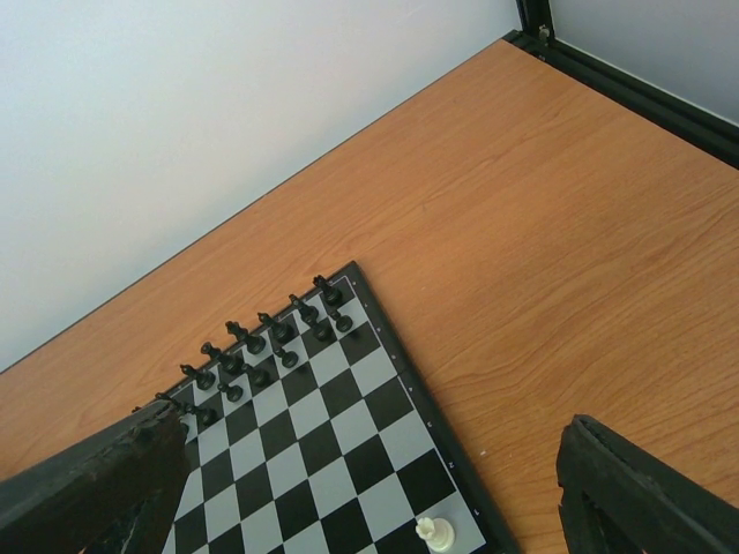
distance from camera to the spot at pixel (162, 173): 60.1 cm
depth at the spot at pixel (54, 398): 58.8 cm
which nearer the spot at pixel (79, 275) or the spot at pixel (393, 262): the spot at pixel (393, 262)
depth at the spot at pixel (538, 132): 45.4 cm
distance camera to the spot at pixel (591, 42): 54.2 cm
